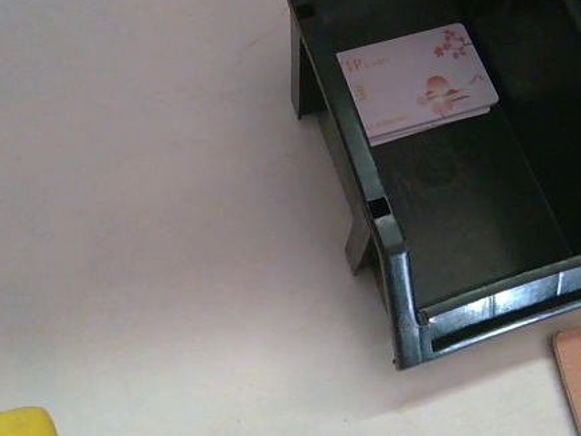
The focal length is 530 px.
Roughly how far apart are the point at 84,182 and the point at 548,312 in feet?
0.761

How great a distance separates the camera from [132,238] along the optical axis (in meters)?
0.266

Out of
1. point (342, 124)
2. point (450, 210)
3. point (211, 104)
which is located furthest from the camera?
point (211, 104)

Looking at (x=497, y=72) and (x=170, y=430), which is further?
(x=497, y=72)

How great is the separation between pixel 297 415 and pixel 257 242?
85 millimetres

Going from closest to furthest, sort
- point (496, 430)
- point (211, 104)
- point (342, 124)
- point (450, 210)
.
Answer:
1. point (342, 124)
2. point (496, 430)
3. point (450, 210)
4. point (211, 104)

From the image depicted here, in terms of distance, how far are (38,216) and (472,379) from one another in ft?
0.750

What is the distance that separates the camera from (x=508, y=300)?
0.212m

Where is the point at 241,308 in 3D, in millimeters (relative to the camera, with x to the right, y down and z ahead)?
(-24, 44, 254)

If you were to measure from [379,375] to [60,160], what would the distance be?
197 mm

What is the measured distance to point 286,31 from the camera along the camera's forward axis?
305mm

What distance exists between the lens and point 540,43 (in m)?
0.238

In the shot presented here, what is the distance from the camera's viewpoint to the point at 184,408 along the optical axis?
0.783ft

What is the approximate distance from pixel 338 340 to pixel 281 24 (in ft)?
0.598

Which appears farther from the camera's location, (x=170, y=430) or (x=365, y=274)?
(x=365, y=274)

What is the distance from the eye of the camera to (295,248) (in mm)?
263

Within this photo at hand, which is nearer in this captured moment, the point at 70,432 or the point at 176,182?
the point at 70,432

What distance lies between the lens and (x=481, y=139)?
10.95 inches

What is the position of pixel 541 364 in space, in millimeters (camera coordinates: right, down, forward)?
(119, 70, 242)

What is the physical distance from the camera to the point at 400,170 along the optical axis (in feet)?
0.897

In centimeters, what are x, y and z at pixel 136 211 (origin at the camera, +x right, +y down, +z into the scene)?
(-7.8, -0.3, 27.1)

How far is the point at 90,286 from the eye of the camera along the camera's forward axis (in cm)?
25.8

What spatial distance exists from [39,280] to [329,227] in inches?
5.71
